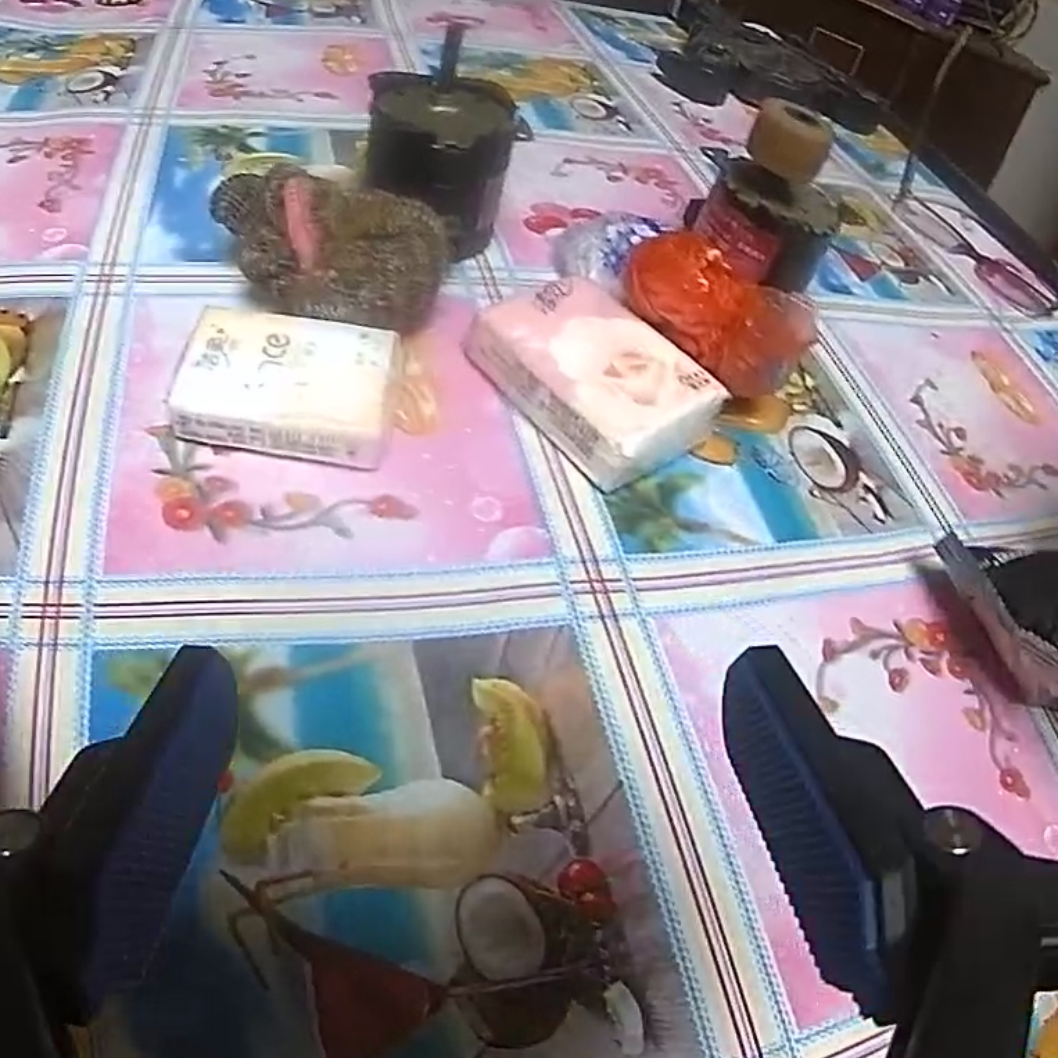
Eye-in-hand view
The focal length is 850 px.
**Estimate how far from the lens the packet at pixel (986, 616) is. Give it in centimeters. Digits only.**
24.6

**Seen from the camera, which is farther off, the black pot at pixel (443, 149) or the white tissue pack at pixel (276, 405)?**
black pot

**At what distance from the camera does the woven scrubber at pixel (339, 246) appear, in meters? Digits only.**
0.278

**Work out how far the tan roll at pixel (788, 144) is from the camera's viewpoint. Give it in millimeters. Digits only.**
306

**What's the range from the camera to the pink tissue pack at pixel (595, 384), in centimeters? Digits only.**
27.0

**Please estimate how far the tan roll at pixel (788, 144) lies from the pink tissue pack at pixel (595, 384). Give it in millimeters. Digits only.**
133

